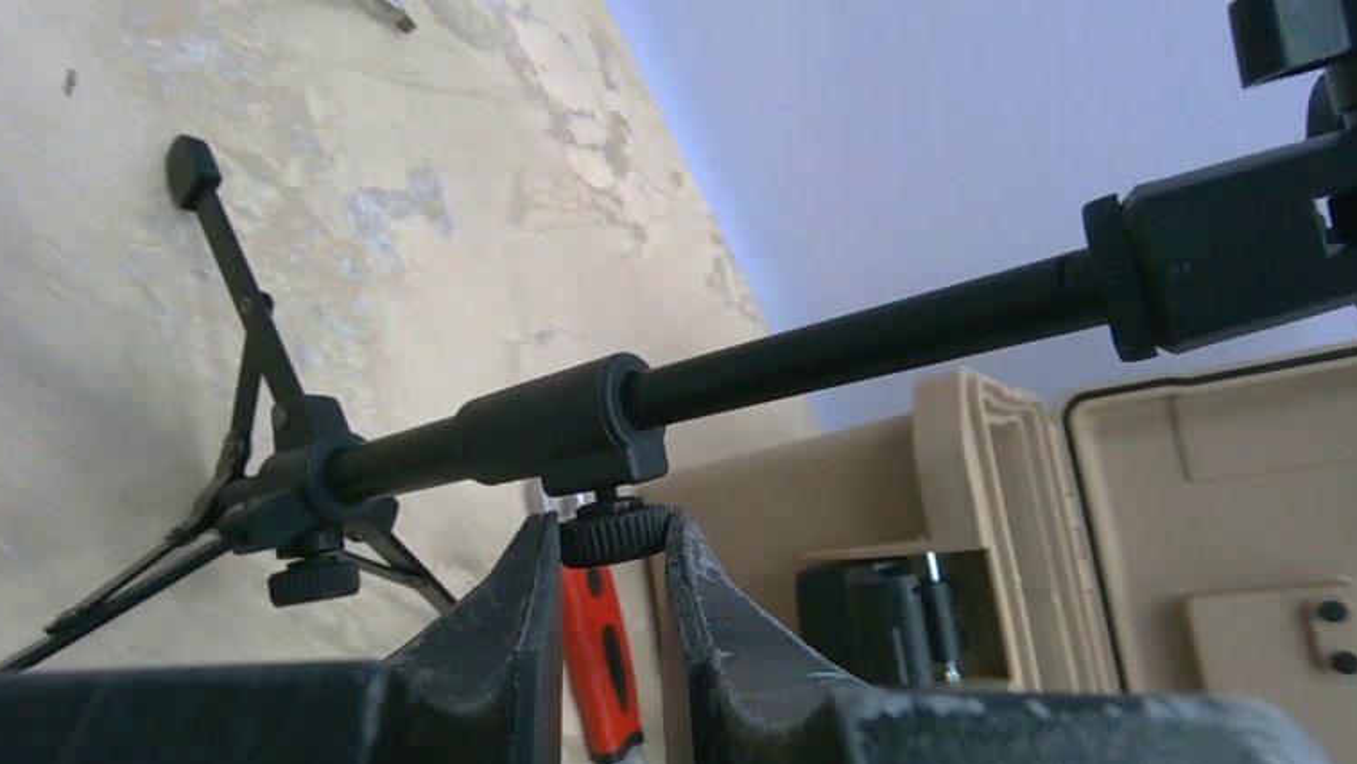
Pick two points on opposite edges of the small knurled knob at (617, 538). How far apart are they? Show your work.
Actual size ≈ 1.0 cm
Edge pixels: (612, 503), (621, 561)
Size in pixels = √((621 - 612)² + (561 - 503)²) = 59 px
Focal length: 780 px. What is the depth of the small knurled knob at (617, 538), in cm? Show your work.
Depth = focal length × actual size / size in pixels = 780 × 1.0 / 59 = 13.2 cm
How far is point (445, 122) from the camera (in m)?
0.35
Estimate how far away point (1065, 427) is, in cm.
48.5
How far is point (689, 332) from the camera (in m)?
0.49
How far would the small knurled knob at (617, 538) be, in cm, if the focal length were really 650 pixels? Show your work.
Depth = focal length × actual size / size in pixels = 650 × 1.0 / 59 = 11.0 cm
